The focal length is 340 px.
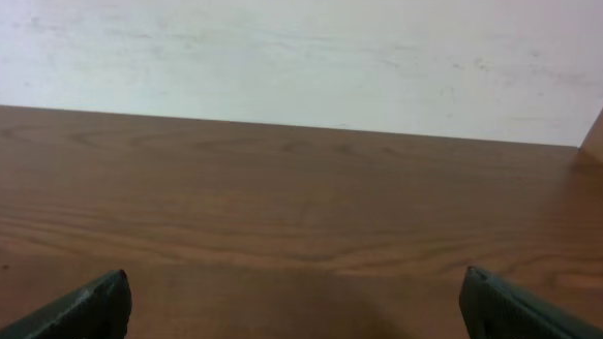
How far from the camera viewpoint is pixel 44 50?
0.555m

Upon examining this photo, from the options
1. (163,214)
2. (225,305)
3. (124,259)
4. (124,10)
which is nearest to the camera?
(225,305)

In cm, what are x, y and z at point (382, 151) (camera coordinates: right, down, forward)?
(13.4, -3.0, 56.5)

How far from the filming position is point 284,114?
0.613 m

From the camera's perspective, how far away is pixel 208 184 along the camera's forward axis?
1.421 ft

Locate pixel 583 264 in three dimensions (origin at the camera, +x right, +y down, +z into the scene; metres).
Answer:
(0.307, 0.103, 0.368)

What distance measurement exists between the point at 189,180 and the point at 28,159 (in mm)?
229

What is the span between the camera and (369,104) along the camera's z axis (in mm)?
606

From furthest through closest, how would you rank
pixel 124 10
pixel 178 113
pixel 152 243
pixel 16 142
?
pixel 178 113 → pixel 124 10 → pixel 16 142 → pixel 152 243

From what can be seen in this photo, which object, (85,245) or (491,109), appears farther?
(491,109)

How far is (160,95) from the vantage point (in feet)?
1.946

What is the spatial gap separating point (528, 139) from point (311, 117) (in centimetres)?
41.2

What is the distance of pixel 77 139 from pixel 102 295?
1.729ft

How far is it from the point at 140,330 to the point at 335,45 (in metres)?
0.482

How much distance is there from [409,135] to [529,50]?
233 millimetres

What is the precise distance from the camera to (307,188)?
1.468 feet

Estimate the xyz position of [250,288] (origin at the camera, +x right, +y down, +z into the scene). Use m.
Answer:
(-0.045, 0.107, 0.298)

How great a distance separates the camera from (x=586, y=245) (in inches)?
15.59

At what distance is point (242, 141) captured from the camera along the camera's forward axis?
1.804 ft

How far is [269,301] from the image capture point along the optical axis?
0.945ft

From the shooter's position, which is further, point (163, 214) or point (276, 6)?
point (276, 6)

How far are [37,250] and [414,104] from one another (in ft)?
1.888

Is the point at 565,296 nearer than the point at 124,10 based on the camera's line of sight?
Yes
